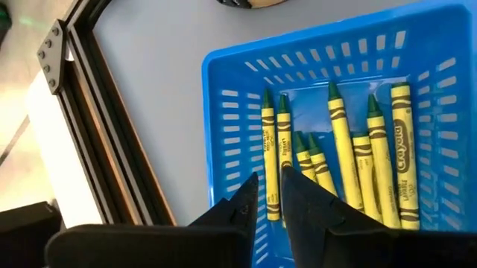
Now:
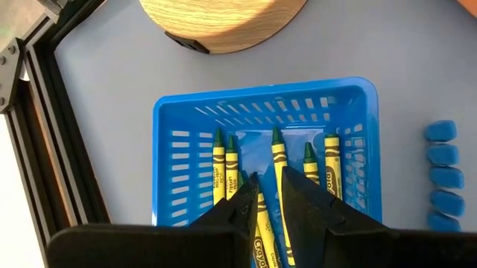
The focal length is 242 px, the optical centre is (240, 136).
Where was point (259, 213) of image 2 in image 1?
[319, 174]
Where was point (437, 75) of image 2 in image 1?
out of view
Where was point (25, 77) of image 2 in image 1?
[70, 58]
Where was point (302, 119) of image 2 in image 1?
[364, 68]
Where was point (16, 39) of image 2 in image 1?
[57, 20]
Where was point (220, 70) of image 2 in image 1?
[263, 26]
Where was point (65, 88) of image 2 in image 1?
[107, 65]
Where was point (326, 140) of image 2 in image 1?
[392, 90]
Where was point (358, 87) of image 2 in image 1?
[457, 5]
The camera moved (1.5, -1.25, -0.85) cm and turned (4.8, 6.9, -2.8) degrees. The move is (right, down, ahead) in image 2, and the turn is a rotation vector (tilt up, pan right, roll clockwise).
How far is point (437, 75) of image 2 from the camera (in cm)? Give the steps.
Match in image 1: out of view, so can't triangulate
Estimated depth ≈ 13.6 cm
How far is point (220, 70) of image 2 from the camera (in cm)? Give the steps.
Match in image 1: (263, 26)
Lens distortion: small
Corrected for the turn = (263, 26) rotated by (-4.8, -6.9, 2.8) degrees = (238, 51)
Disparity in y = 51 - 70 = -19 px
Pixels from centre = 51 - 136 = -85 px
Depth = (focal length * move down - pixels from centre * move ahead) / disparity = (242 * (-1.25) - (-85) * (-0.85)) / (-19) = (-302.5 - 72.25) / (-19) = -374.75 / (-19) = 19.7 cm
